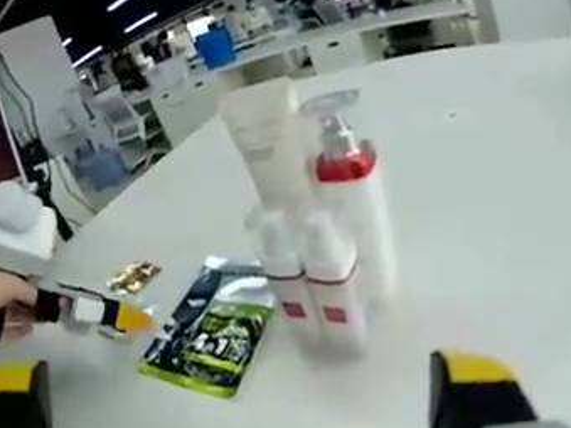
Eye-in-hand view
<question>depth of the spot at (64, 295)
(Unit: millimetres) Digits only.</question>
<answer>257</answer>
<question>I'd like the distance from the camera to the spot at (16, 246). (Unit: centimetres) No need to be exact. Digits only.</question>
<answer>22</answer>
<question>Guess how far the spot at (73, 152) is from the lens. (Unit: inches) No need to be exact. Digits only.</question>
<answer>142</answer>
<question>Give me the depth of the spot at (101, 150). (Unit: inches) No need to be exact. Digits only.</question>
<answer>131</answer>
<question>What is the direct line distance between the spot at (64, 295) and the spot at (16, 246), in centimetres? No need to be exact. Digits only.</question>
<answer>6</answer>
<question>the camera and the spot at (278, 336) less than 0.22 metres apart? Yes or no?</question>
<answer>No</answer>
